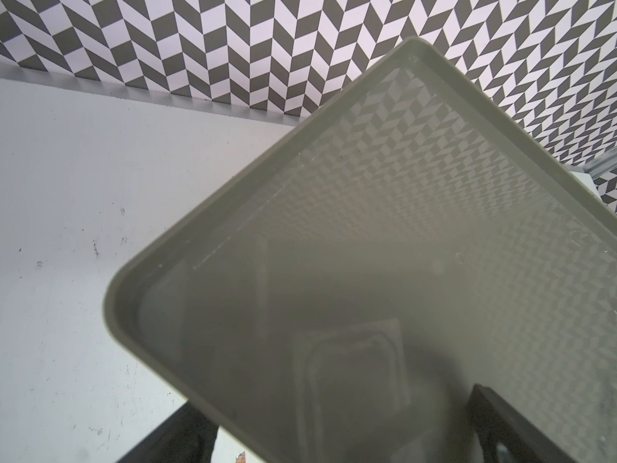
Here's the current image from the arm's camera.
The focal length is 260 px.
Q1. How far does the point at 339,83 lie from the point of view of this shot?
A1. It's about 36.5 cm away.

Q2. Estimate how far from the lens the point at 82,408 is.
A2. Roughly 22.3 cm.

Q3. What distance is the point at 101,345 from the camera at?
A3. About 24.2 cm.

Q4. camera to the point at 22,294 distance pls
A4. Somewhere near 24.3 cm.

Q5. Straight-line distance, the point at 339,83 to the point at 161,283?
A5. About 36.1 cm apart.

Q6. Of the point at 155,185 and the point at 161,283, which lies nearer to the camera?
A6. That's the point at 161,283.

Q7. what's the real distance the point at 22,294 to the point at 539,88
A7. 69.8 cm

